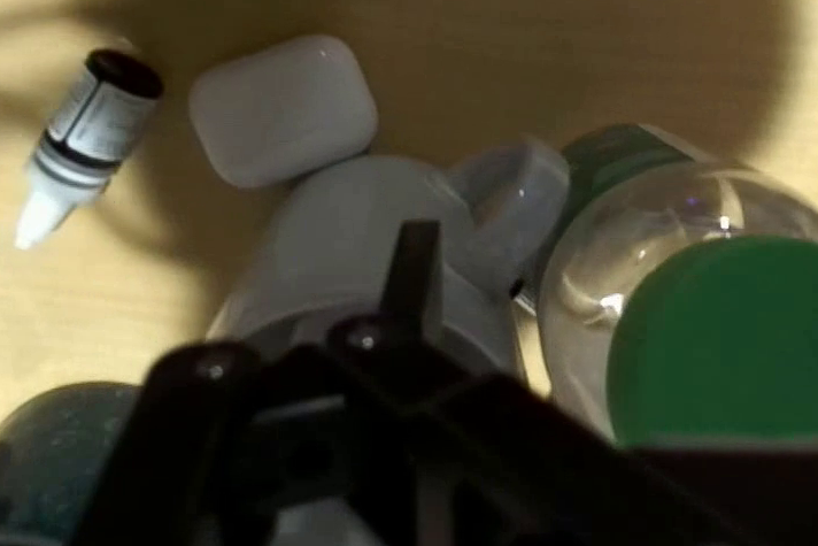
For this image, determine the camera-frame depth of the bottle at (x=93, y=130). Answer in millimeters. 265 millimeters.
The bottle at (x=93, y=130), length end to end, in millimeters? 76 millimeters.
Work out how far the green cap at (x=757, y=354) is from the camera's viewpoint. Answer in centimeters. 15.4 centimeters.
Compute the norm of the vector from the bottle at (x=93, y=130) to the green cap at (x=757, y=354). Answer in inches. 8.4 inches.
